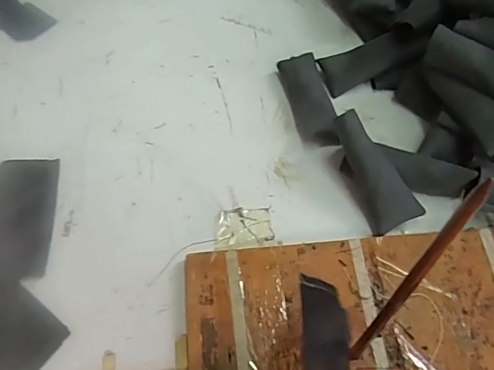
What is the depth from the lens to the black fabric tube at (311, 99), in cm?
44.2
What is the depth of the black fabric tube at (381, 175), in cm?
38.2
